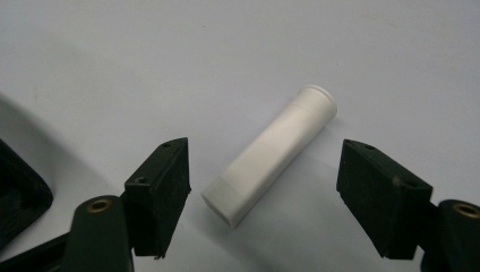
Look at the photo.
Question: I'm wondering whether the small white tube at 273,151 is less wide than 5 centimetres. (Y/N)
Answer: Y

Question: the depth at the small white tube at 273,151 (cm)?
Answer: 12.5

